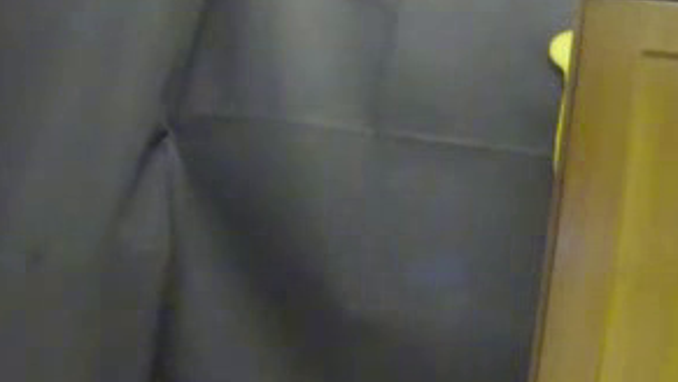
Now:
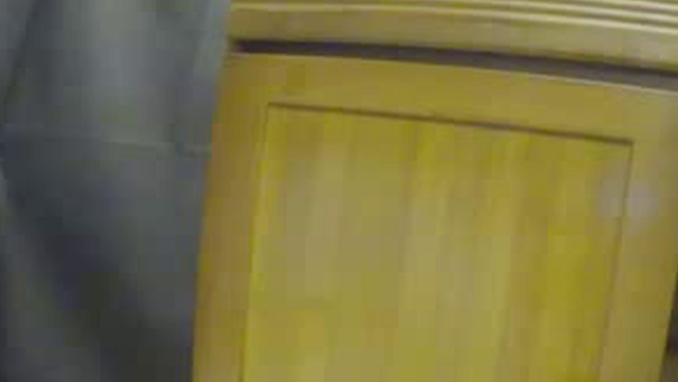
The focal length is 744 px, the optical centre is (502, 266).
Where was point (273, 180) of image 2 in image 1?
[655, 135]
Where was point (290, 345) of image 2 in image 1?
[666, 321]
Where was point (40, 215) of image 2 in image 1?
[228, 201]
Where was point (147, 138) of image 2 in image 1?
[351, 122]
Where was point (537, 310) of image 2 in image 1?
out of view
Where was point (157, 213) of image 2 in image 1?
[362, 200]
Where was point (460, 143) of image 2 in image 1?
out of view
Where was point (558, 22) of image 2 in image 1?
out of view
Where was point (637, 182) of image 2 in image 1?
out of view
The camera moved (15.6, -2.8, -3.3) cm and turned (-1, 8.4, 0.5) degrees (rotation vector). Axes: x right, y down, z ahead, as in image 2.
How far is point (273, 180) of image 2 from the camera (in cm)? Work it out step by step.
Same point in image 1: (655, 135)
Lens distortion: too large to triangulate
Depth by eye ~ 41.5 cm
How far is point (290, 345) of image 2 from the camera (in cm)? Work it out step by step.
Same point in image 1: (666, 321)
Lens distortion: too large to triangulate
Depth by eye ~ 42.7 cm
